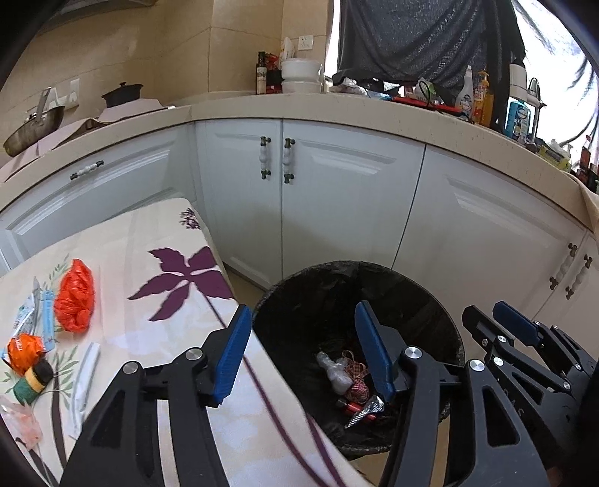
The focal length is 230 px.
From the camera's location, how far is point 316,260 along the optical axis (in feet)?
2.202

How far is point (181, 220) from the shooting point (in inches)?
12.06

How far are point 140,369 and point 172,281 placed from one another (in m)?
0.163

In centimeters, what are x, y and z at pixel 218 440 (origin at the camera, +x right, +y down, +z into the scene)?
(-5.2, 11.7, 9.9)

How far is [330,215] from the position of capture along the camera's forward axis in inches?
22.34

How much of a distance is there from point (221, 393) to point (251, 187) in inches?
26.09

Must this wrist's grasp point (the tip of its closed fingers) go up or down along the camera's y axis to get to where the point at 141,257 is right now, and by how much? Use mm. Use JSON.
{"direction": "up", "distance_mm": 28}

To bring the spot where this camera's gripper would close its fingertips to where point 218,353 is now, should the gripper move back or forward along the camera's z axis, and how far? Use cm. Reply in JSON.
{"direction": "back", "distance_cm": 5.1}

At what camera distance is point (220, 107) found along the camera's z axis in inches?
21.62

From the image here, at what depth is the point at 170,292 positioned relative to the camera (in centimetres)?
19.5

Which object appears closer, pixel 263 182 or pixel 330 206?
pixel 330 206

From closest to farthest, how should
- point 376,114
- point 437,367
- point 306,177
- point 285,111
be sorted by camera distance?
point 437,367 < point 376,114 < point 285,111 < point 306,177

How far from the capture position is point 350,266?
1.142 feet

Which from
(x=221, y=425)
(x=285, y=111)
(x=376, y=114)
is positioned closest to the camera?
(x=221, y=425)

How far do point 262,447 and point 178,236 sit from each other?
261 millimetres

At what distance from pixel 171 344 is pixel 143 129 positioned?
2.256ft

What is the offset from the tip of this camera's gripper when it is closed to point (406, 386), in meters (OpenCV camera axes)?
(0.035, 0.010, -0.069)

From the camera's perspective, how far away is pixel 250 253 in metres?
0.842

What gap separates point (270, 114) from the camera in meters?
0.484

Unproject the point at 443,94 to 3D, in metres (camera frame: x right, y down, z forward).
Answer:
(0.559, -0.621, 0.622)

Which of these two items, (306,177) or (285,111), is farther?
(306,177)

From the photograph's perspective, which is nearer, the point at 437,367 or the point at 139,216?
the point at 437,367

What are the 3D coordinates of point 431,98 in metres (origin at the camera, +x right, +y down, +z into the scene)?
(0.499, -0.595, 0.643)

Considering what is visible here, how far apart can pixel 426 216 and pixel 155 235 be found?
49.1cm

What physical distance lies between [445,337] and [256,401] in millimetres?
256

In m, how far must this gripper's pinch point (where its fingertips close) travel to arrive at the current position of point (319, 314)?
0.246

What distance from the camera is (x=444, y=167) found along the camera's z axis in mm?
355
